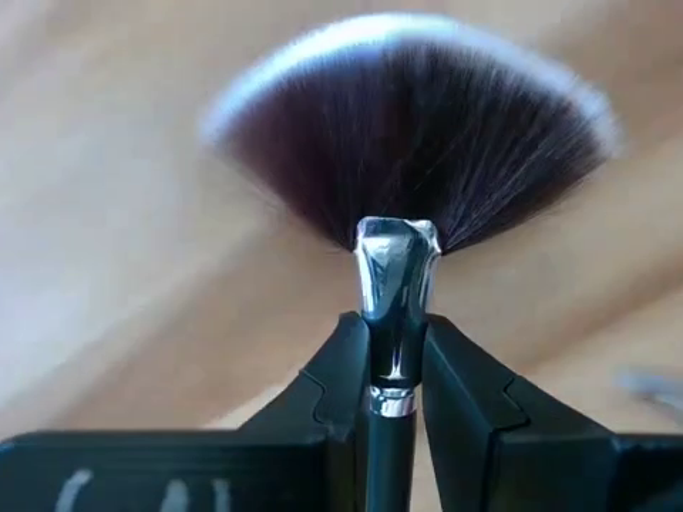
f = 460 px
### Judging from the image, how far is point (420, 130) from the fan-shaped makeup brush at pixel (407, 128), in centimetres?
0.3 centimetres

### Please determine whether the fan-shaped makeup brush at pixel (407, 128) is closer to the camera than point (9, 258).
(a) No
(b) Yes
(b) Yes

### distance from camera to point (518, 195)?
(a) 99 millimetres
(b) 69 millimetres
(a) 99 millimetres

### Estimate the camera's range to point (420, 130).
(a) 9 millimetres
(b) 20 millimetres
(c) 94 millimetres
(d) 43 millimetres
(c) 94 millimetres

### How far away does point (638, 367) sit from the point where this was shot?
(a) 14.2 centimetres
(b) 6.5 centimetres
(a) 14.2 centimetres

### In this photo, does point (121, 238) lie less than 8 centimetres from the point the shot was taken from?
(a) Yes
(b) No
(b) No

